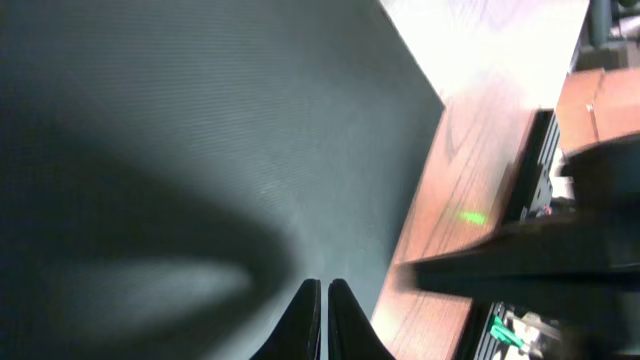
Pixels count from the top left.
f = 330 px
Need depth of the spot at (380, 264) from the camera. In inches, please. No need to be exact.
11

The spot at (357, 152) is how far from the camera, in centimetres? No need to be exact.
24

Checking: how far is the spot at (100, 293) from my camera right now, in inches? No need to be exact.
5

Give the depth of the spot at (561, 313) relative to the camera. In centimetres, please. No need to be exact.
11

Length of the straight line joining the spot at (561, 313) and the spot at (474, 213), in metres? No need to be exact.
0.28

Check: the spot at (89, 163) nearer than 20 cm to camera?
yes

